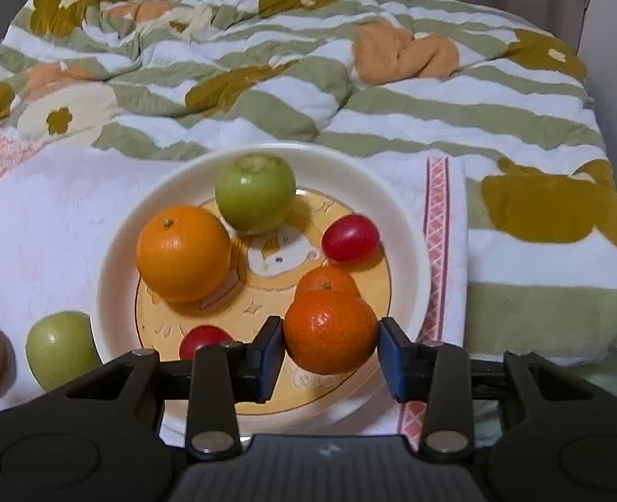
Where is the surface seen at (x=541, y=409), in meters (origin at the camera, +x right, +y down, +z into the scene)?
(0.043, 0.030, 0.061)

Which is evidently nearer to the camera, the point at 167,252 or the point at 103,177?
the point at 167,252

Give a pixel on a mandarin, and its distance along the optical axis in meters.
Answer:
(331, 330), 0.130 meters

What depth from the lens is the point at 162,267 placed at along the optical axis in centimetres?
21.3

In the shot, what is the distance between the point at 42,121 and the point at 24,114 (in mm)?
90

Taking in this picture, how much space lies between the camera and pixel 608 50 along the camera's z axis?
699 millimetres

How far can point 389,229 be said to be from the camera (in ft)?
0.791

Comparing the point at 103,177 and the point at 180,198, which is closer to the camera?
the point at 180,198

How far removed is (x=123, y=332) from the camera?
21.9 centimetres

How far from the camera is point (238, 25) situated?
0.890 metres

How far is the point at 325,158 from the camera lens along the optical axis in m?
0.268

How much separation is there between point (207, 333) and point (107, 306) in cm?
7.3

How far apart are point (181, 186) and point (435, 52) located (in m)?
0.641

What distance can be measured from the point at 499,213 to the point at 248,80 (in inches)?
19.47

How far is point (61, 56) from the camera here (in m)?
0.830

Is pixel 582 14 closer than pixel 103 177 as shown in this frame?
No

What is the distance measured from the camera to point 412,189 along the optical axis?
0.959 ft

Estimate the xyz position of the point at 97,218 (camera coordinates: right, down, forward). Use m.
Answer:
(-0.176, -0.025, 0.299)
